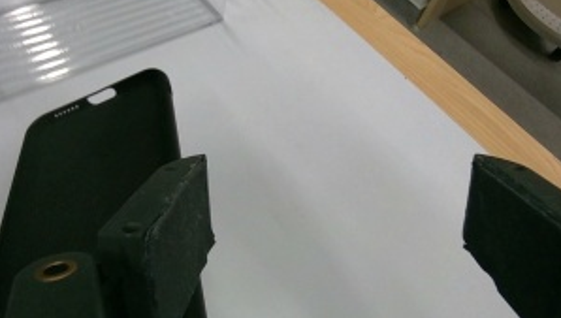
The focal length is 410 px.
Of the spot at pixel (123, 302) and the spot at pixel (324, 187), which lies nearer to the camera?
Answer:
the spot at pixel (123, 302)
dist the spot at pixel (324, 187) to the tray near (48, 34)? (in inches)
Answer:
~10.5 in
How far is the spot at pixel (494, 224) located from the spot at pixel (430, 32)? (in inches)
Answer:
~64.5 in
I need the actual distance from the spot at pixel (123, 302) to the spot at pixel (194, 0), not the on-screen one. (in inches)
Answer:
~15.5 in
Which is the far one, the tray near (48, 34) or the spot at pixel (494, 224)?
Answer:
the tray near (48, 34)
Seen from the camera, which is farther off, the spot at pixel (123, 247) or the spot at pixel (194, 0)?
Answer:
the spot at pixel (194, 0)
